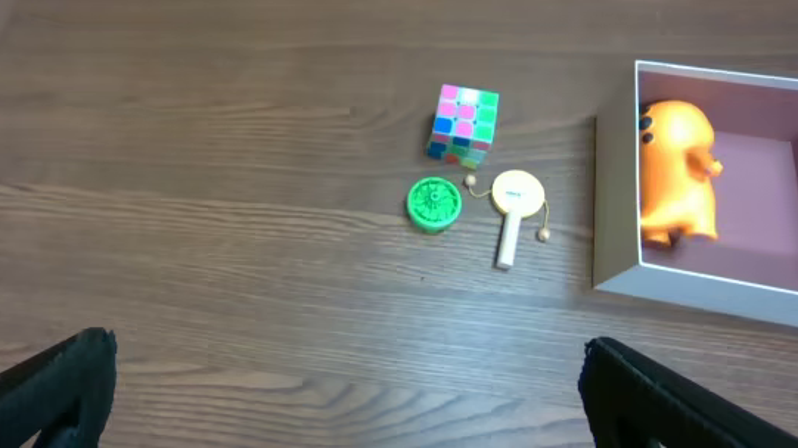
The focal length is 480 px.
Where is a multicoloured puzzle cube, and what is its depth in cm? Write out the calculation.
Location: (465, 115)
Opposite edges: (455, 163), (473, 88)
Apparent size = √((473 − 455)² + (163 − 88)²) = 77 px
Real size ≈ 7.6 cm
Depth = focal length × real size ÷ apparent size = 480 × 7.6 ÷ 77 = 47.4 cm
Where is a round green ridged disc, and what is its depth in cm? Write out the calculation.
Location: (432, 204)
Opposite edges: (434, 177), (434, 232)
Apparent size = 232 − 177 = 55 px
Real size ≈ 5.5 cm
Depth = focal length × real size ÷ apparent size = 480 × 5.5 ÷ 55 = 48.0 cm
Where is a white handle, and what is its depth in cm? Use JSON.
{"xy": [512, 221], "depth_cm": 46.0}
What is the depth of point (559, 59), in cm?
54.3
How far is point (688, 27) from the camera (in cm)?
54.9
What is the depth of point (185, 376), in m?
0.436
